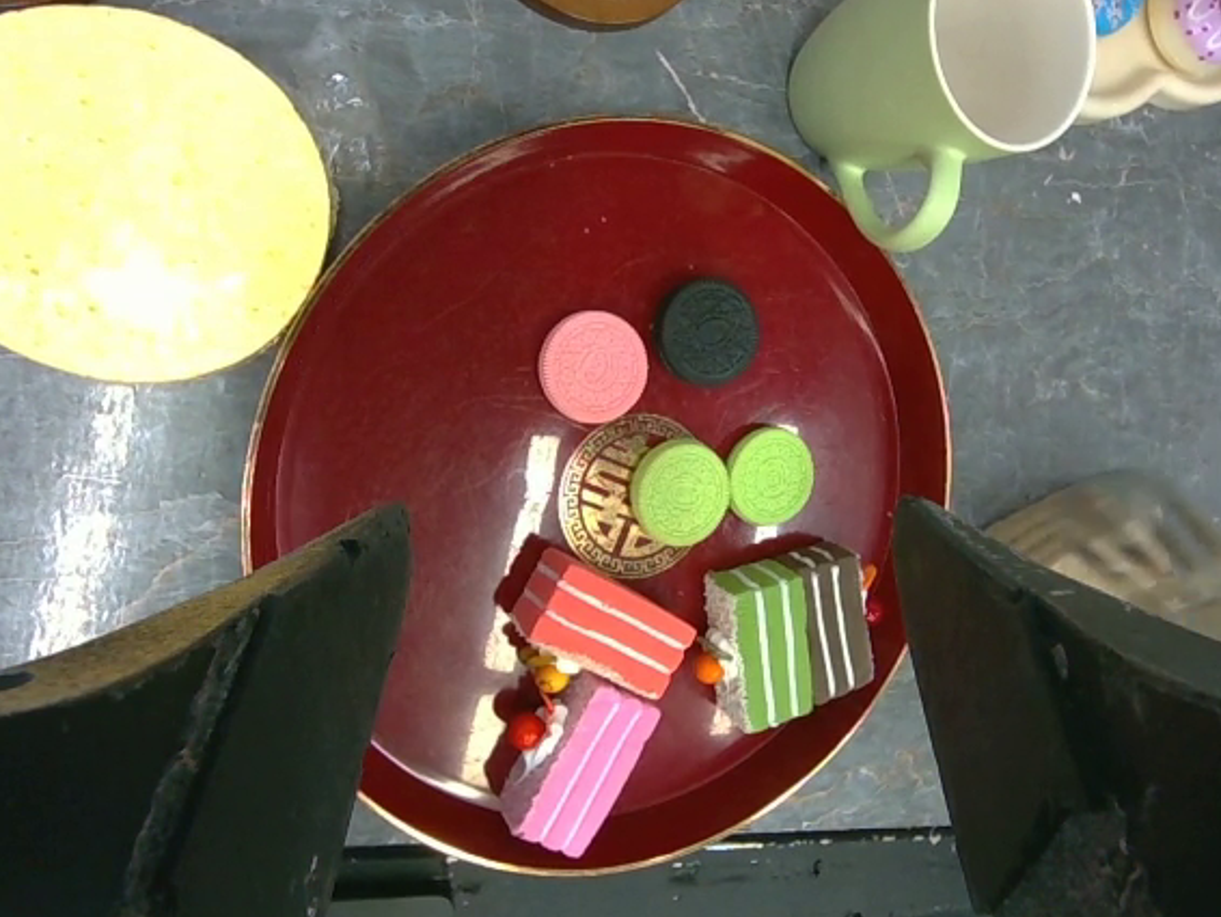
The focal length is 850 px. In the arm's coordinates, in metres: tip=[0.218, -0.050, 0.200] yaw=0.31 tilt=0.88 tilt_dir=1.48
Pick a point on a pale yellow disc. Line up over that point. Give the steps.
Pale yellow disc: at (145, 188)
Spot straight below the gripper: (440, 428)
Offset right in the image ≈ -0.090 m
Offset up in the image ≈ 0.076 m
Image right, in the arm's axes = (cos(yaw), sin(yaw)) = (cos(0.31), sin(0.31)) = (0.952, 0.305)
Image up, in the arm's axes = (-sin(yaw), cos(yaw)) = (-0.305, 0.952)
Move = offset right × image right + offset up × image up = -0.090 × (0.952, 0.305) + 0.076 × (-0.305, 0.952) = (-0.109, 0.045) m
Target = tip + move = (0.218, -0.050) + (-0.109, 0.045) = (0.109, -0.005) m
Distance to move = √((-0.109)² + 0.045²) = 0.118 m
Lined up to begin with (within 0.02 m)? 0.118 ≥ 0.02, so no
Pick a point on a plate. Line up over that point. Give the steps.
Plate: at (404, 395)
Spot straight below the gripper: (440, 428)
Offset right in the image ≈ -0.013 m
Offset up in the image ≈ 0.012 m
Image right, in the arm's axes = (cos(yaw), sin(yaw)) = (cos(0.31), sin(0.31)) = (0.952, 0.305)
Image up, in the arm's axes = (-sin(yaw), cos(yaw)) = (-0.305, 0.952)
Move = offset right × image right + offset up × image up = -0.013 × (0.952, 0.305) + 0.012 × (-0.305, 0.952) = (-0.016, 0.007) m
Target = tip + move = (0.218, -0.050) + (-0.016, 0.007) = (0.202, -0.043) m
Distance to move = √((-0.016)² + 0.007²) = 0.017 m
Lined up to begin with (within 0.02 m)? 0.017 < 0.02, so yes
